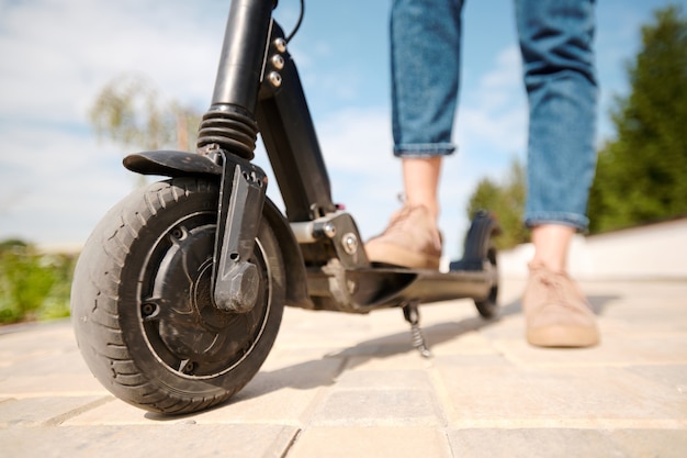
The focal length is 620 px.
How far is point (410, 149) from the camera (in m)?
0.923
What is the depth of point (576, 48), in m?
0.971
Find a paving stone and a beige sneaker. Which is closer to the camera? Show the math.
Paving stone: pixel (378, 409), depth ≈ 56.7 cm
Beige sneaker: pixel (558, 311), depth ≈ 87.3 cm
Compare the depths: 56.7 < 87.3
Answer: paving stone
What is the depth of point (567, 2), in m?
0.955
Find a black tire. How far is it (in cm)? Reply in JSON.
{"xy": [170, 301], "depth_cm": 53.9}
